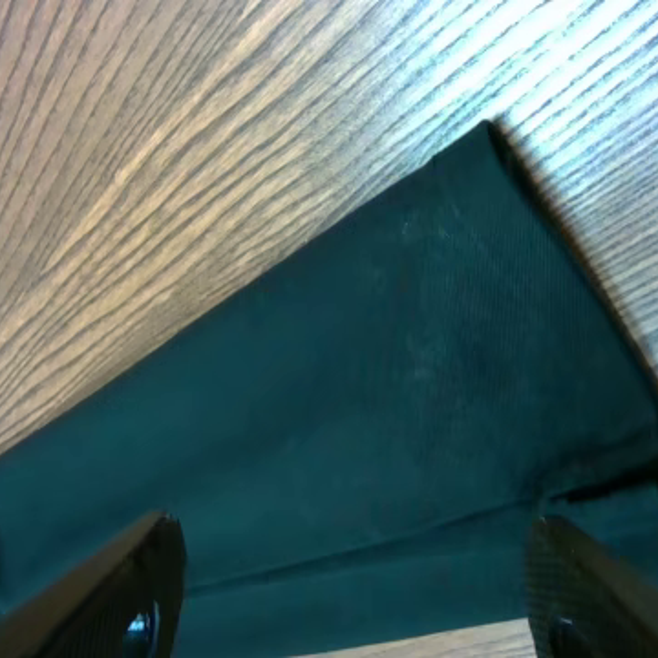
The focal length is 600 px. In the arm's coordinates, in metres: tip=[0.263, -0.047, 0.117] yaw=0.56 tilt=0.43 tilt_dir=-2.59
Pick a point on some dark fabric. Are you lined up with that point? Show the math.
Dark fabric: pixel (406, 401)
Spot straight below the gripper: (501, 305)
Gap right in the image ≈ -0.031 m
Gap up in the image ≈ -0.046 m
Image right, in the arm's axes = (cos(yaw), sin(yaw)) = (cos(0.56), sin(0.56)) = (0.847, 0.531)
Image up, in the arm's axes = (-sin(yaw), cos(yaw)) = (-0.531, 0.847)
Move = gap right * image right + gap up * image up = -0.031 * (0.847, 0.531) + (-0.046) * (-0.531, 0.847) = (-0.002, -0.055) m
New position = tip + move = (0.263, -0.047) + (-0.002, -0.055) = (0.261, -0.102) m
Length of the move = sqrt((-0.002)^2 + (-0.055)^2) = 0.055 m
Lined up (within 0.02 m)? 0.055 >= 0.02, so no
